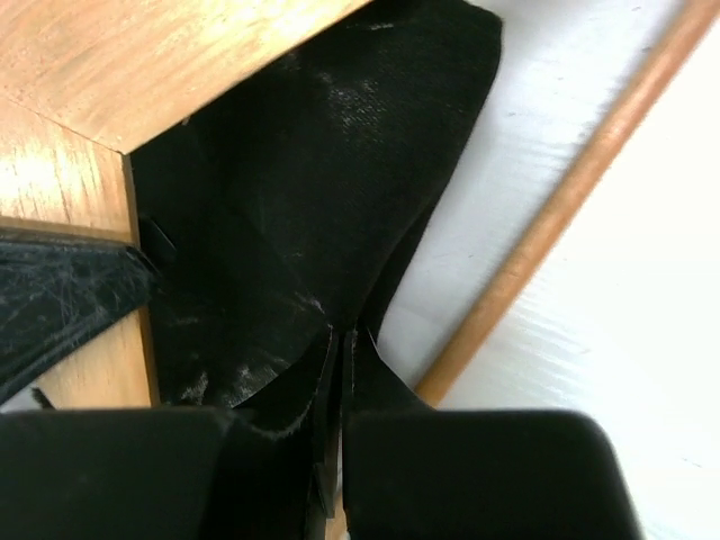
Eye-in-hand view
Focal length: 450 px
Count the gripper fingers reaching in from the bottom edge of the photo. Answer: There are two gripper fingers at the bottom edge.
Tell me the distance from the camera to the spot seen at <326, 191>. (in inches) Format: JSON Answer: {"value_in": 6.4}
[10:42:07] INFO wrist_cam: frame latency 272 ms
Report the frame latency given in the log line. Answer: The logged frame latency is 272 ms.
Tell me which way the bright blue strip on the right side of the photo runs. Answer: The strip on the right is brown rather than bright blue, and it runs diagonally from the upper right towards the bottom.
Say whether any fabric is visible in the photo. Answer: Yes, there is fabric in the middle of the photo.
